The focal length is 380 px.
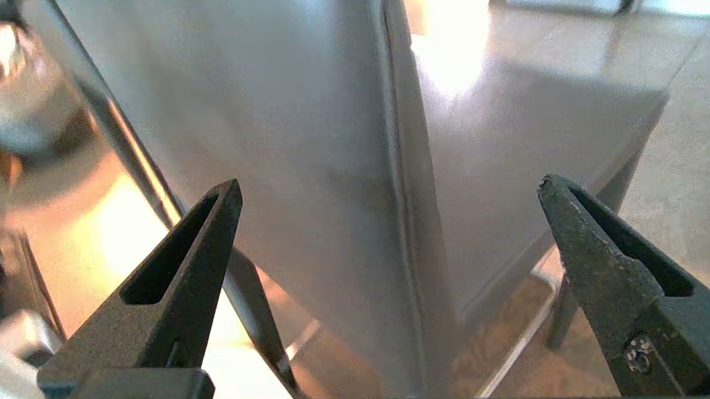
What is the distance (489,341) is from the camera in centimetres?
78.3

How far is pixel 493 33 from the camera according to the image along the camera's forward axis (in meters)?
1.90

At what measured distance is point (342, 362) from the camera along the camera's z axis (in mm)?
799

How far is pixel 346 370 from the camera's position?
2.586ft
